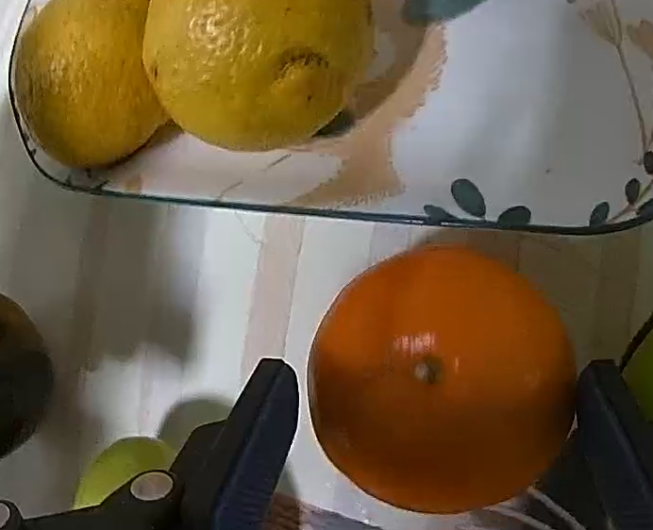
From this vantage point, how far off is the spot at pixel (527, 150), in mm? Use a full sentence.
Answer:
The estimated depth of the spot at pixel (527, 150) from the camera is 148 mm.
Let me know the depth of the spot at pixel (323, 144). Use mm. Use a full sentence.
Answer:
The z-distance from the camera to the spot at pixel (323, 144) is 169 mm.
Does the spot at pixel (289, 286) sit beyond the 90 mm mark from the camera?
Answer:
Yes
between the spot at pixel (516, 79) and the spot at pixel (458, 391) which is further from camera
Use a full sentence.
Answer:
Of the spot at pixel (516, 79) and the spot at pixel (458, 391), the one sitting further away is the spot at pixel (516, 79).
